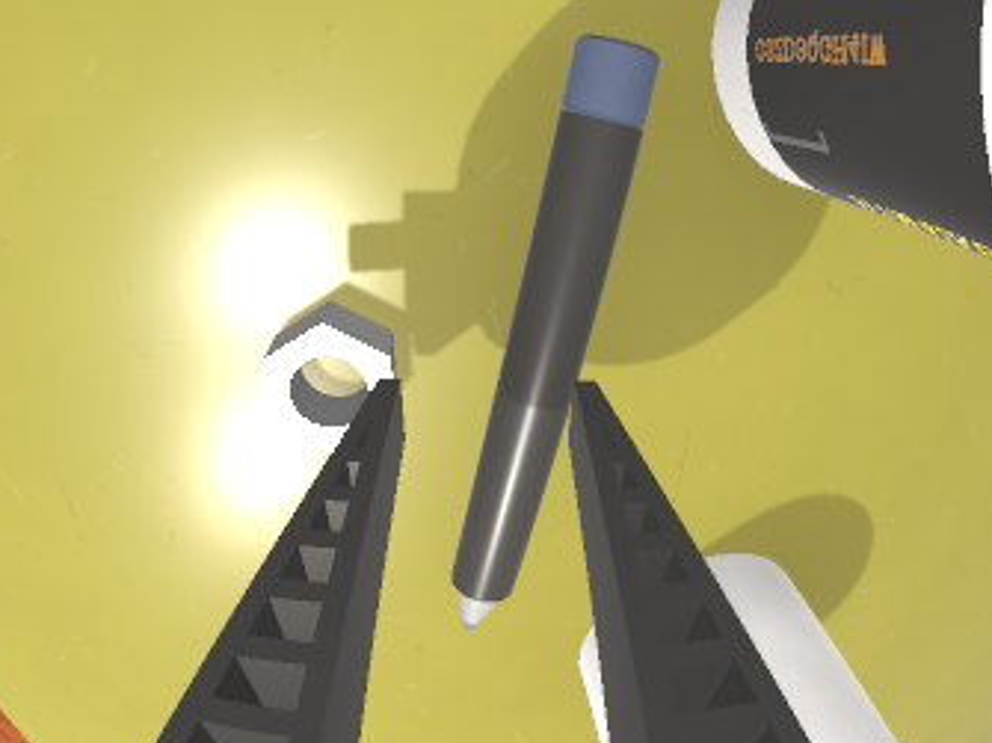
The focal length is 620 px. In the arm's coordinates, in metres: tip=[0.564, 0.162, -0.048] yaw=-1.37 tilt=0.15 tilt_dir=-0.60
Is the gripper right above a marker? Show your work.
Marker: at (555, 309)
Going straight down, the gripper lands at: (474, 352)
Gap right in the picture: about 0.014 m
Gap up in the picture: about 0.017 m
Picture right, in the arm's axes = (cos(yaw), sin(yaw)) = (cos(-1.37), sin(-1.37)) = (0.199, -0.980)
Picture up, in the arm's axes = (-sin(yaw), cos(yaw)) = (0.980, 0.199)
Move = gap right * picture right + gap up * picture up = 0.014 * (0.199, -0.980) + 0.017 * (0.980, 0.199) = (0.019, -0.010) m
Goal = tip + move = (0.564, 0.162) + (0.019, -0.010) = (0.583, 0.152) m
Length of the move = sqrt(0.019^2 + (-0.010)^2) = 0.021 m
Lined up (within 0.02 m)? 0.021 >= 0.02, so no
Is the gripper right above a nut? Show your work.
Nut: at (303, 395)
Going straight down, the gripper lands at: (474, 352)
Gap right in the picture: about -0.037 m
Gap up in the picture: about -0.006 m
Picture right, in the arm's axes = (cos(yaw), sin(yaw)) = (cos(-1.37), sin(-1.37)) = (0.199, -0.980)
Picture up, in the arm's axes = (-sin(yaw), cos(yaw)) = (0.980, 0.199)
Move = gap right * picture right + gap up * picture up = -0.037 * (0.199, -0.980) + (-0.006) * (0.980, 0.199) = (-0.013, 0.035) m
Goal = tip + move = (0.564, 0.162) + (-0.013, 0.035) = (0.551, 0.197) m
Length of the move = sqrt((-0.013)^2 + 0.035^2) = 0.037 m
Lined up (within 0.02 m)? 0.037 >= 0.02, so no
